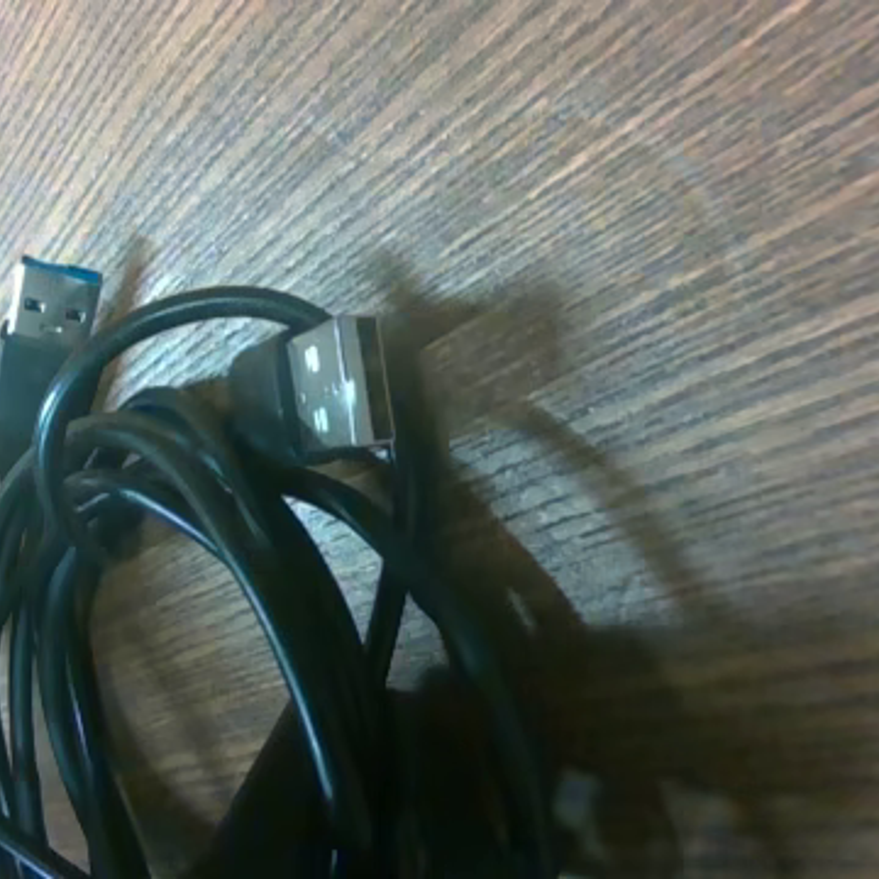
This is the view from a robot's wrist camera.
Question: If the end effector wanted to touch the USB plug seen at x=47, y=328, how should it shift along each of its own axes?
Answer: Left: 5 cm / up: 3 cm / forward: 5 cm.

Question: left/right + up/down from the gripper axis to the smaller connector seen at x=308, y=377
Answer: Left: 1 cm / up: 4 cm.

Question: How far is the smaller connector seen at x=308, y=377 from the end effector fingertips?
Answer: 4 cm.

